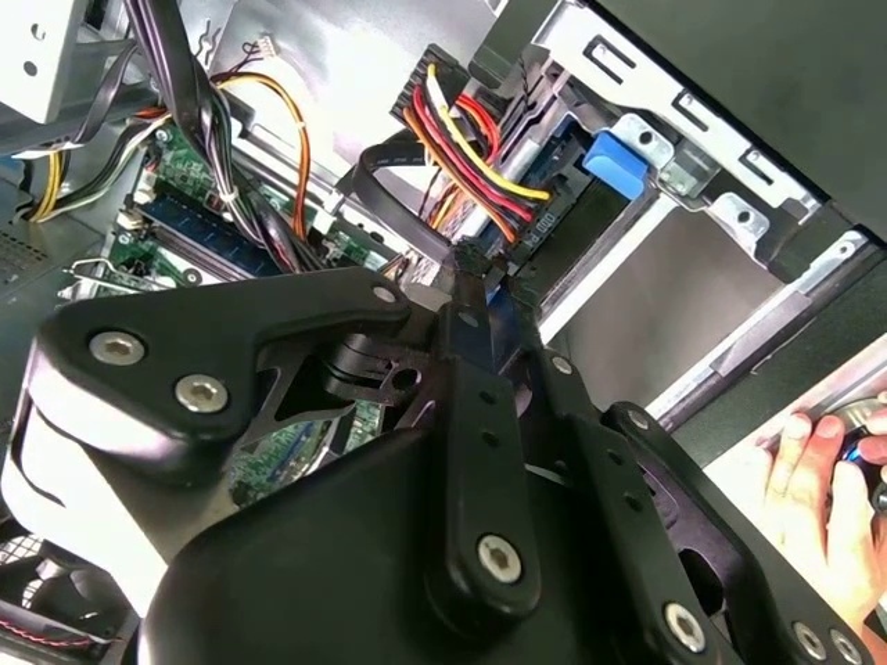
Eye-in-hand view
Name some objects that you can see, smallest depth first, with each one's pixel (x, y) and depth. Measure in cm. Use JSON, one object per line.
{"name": "black flat cable", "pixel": [157, 25], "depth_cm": 16.5}
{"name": "black flat cable", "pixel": [112, 79], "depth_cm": 20.9}
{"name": "black cable bundle", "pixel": [201, 114], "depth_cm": 21.4}
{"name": "black flat cable", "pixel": [344, 186], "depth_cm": 25.2}
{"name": "green motherboard", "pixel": [179, 168], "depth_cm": 30.2}
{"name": "black computer fan", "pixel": [51, 599], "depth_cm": 30.6}
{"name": "black flat cable", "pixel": [28, 168], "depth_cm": 31.9}

